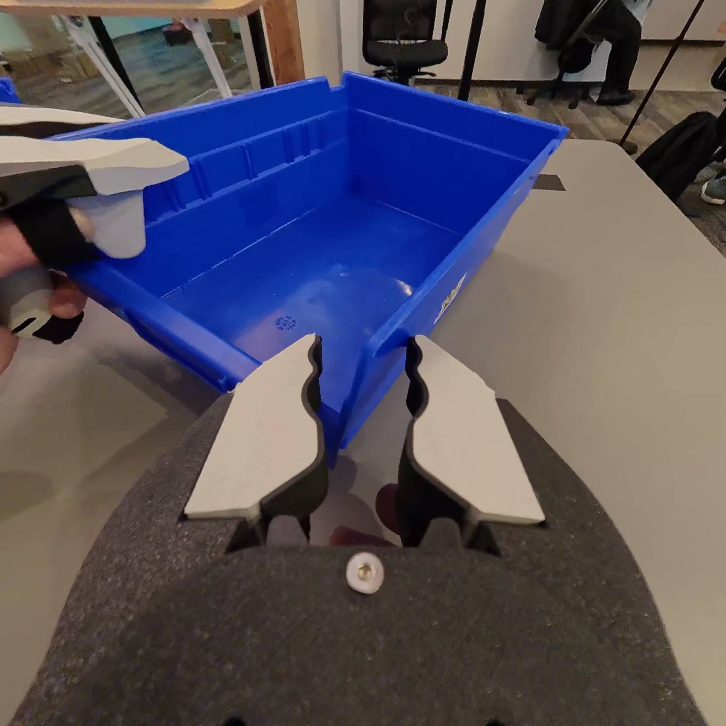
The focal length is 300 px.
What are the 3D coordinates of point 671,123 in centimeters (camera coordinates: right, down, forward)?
(273.3, -211.7, 269.7)

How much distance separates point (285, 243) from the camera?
28.7 centimetres

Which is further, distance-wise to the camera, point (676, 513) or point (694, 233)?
point (694, 233)

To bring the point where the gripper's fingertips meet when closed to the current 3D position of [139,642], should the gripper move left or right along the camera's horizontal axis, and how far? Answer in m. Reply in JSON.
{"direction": "left", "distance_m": 0.031}

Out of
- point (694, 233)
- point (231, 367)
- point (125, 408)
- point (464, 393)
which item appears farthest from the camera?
point (694, 233)

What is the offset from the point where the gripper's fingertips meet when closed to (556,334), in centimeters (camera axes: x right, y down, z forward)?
(15.2, -1.2, 9.8)

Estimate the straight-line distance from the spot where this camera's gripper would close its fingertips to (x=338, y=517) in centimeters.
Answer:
9.7

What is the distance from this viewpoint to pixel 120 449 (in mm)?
188

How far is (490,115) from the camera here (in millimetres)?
245

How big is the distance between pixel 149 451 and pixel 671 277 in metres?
0.447

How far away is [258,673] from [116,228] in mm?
217

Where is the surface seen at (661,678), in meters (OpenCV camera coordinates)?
(0.042, 0.044, 0.043)

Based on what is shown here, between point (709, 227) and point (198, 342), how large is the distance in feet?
8.530

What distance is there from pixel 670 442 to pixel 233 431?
0.817 ft

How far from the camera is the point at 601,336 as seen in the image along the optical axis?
9.44 inches

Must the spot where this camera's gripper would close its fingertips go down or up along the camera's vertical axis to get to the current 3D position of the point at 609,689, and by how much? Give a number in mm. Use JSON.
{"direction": "down", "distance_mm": 52}

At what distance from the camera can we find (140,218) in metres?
0.178

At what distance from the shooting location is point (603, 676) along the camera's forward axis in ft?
0.131

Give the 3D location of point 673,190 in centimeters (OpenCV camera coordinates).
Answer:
(167.7, -93.2, 164.5)

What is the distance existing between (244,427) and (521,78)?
4891mm

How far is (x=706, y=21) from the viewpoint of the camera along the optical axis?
318.7 cm

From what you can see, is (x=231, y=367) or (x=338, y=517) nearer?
(x=231, y=367)

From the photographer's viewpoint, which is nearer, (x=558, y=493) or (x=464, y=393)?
(x=558, y=493)

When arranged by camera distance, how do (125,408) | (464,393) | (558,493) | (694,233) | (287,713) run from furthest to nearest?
(694,233) → (125,408) → (464,393) → (558,493) → (287,713)

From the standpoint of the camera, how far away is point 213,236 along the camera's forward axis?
24.4 cm

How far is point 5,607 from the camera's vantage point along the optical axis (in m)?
0.141

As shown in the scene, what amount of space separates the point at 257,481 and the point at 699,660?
0.665 ft
